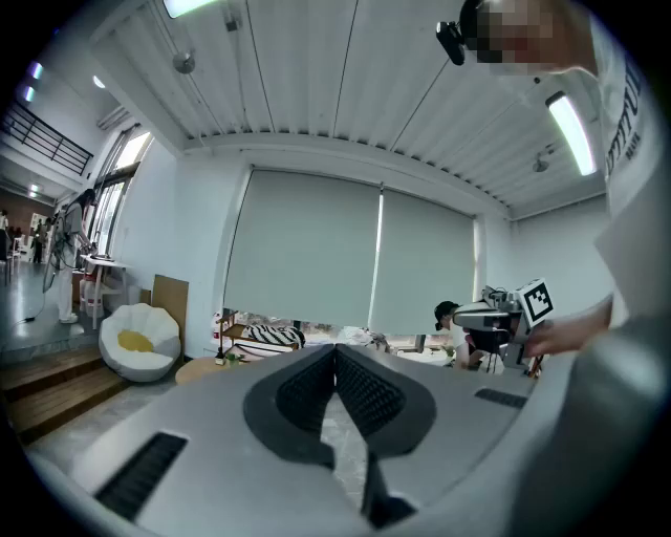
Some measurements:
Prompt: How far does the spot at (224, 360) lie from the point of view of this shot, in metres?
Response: 1.034 metres

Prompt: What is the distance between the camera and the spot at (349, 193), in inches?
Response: 74.0 inches

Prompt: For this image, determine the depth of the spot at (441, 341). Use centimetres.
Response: 199.8 centimetres

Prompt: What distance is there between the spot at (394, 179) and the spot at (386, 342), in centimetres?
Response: 204.3 centimetres

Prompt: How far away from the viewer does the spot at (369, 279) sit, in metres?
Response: 1.838 metres

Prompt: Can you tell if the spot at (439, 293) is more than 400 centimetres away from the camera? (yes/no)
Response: no

